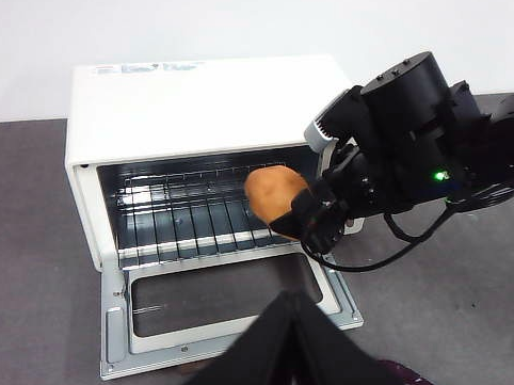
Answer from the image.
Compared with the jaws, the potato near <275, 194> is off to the left.
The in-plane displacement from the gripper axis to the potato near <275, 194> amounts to 18 mm left and 97 mm down.
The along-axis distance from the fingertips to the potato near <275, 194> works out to 385 mm.
